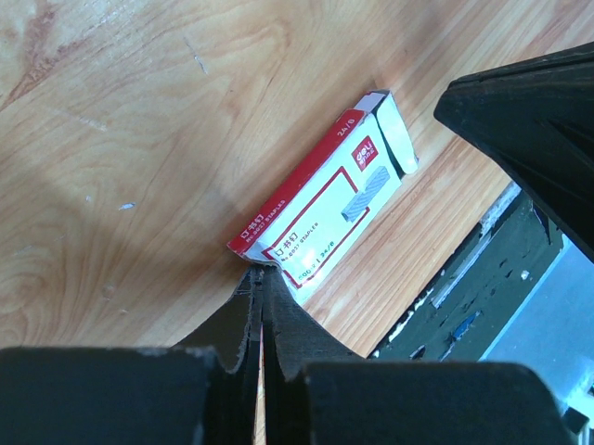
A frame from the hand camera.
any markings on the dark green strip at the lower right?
Yes, it's scuffed and chipped, with whitish patches and a few blue marks.
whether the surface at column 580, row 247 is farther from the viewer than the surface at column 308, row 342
yes
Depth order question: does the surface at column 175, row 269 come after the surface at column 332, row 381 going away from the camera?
yes
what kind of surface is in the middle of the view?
It's a light brown wood-grain surface, like a tabletop, with a few scuffs on it.
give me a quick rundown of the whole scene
A small red and white staple box lies at an angle on a wood-grain surface, with black gripper fingers reaching up to it from the bottom edge. Another black object pokes in from the upper right. At the lower right there's a worn dark green strip with chipped paint and a light blue area past it.
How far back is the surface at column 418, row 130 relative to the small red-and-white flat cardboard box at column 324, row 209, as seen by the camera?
About 1.4 in.
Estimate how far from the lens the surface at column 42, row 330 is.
Maybe 4.3 in.
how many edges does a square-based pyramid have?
8 edges
